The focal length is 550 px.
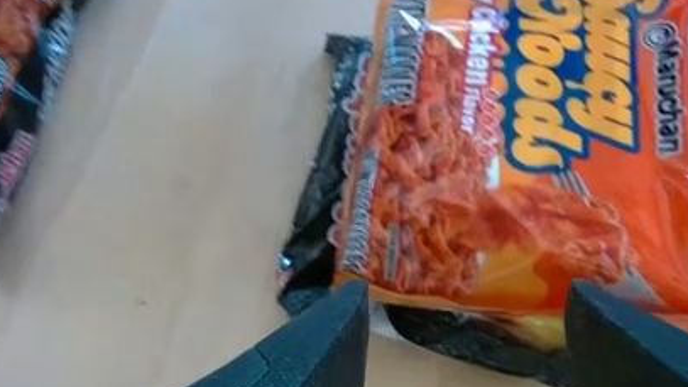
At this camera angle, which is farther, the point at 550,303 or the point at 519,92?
the point at 519,92

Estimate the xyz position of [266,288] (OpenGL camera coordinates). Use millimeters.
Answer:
(-27, -34, -198)

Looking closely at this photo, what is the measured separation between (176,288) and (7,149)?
71mm

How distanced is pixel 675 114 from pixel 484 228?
2.88 inches

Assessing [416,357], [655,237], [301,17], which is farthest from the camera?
[301,17]

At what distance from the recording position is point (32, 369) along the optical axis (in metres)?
0.176

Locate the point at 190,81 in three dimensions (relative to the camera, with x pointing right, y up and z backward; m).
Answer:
(-0.063, 0.046, -0.238)

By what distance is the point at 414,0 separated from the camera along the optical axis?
7.35 inches

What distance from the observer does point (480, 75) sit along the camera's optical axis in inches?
6.57

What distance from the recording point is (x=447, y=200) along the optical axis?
15.0cm

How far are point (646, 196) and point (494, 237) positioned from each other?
0.153 ft

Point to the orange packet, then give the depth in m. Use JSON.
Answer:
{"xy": [545, 132], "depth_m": 0.156}

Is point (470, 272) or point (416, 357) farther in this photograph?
point (416, 357)

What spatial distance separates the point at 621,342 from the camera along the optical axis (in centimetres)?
7.6

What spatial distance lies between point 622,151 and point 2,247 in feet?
0.657

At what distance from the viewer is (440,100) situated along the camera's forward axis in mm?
164

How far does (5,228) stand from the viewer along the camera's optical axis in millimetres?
196

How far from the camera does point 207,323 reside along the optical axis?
7.46 inches
